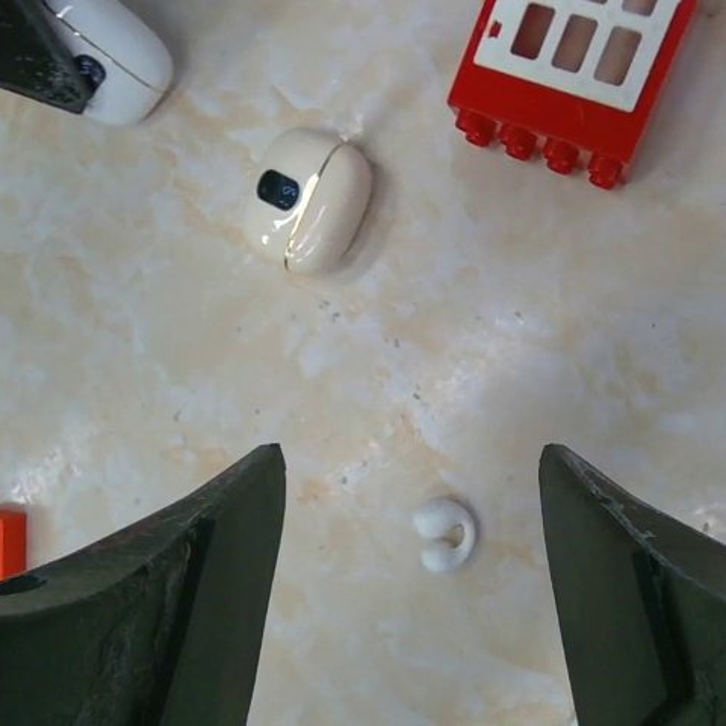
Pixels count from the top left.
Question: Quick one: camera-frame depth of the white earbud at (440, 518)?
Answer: 25.1 centimeters.

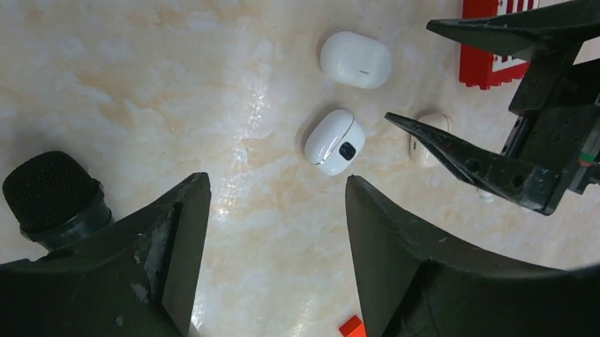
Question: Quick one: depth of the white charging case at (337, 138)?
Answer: 31.0 centimeters.

